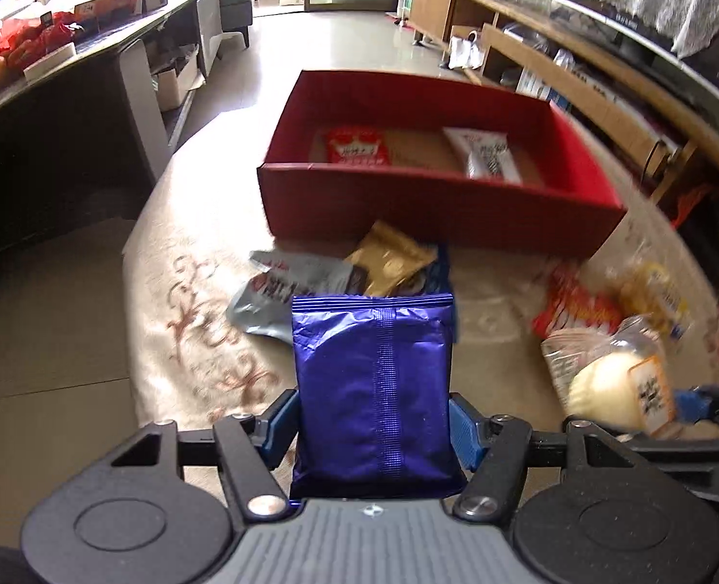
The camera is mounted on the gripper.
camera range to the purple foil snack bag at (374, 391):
14.1 cm
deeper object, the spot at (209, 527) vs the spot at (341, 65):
the spot at (341, 65)
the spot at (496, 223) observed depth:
24.5 cm
